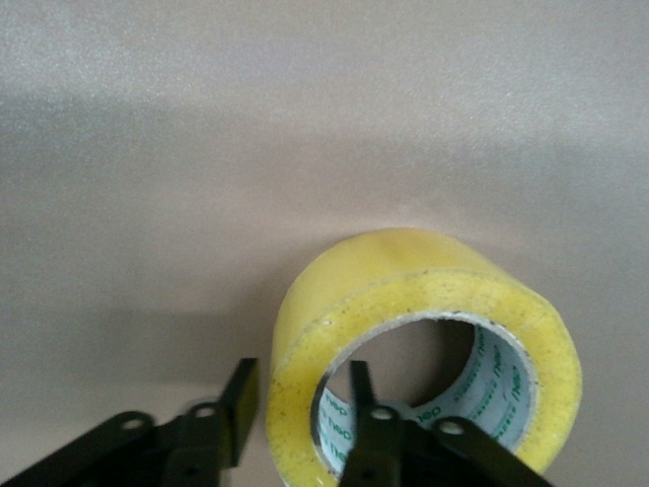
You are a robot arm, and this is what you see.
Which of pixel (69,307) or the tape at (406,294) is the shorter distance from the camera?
The tape at (406,294).
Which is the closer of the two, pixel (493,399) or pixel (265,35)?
Pixel (265,35).
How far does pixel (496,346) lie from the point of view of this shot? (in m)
0.158 m.
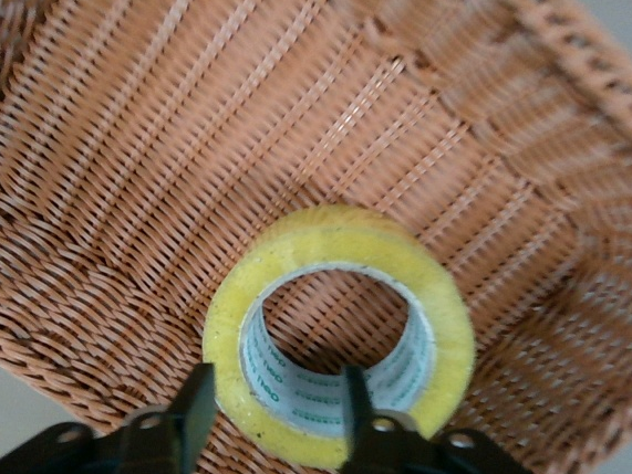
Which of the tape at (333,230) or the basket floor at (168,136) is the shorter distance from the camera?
The tape.
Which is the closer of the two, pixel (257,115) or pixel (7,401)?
Pixel (257,115).
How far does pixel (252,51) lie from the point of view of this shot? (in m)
0.199 m.
